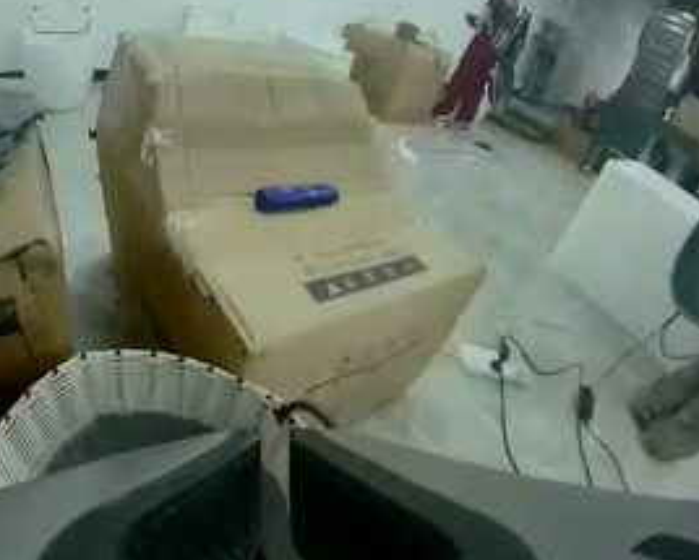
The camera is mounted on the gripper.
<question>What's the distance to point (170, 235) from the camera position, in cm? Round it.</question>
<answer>Approximately 58cm.</answer>
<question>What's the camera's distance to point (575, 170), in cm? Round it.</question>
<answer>Approximately 418cm.</answer>
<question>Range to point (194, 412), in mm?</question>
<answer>Approximately 539mm.</answer>
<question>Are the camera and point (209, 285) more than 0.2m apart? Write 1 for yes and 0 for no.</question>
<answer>1</answer>
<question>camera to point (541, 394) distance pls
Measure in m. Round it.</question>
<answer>Approximately 1.28m.</answer>
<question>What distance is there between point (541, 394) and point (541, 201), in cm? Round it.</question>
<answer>Approximately 200cm.</answer>
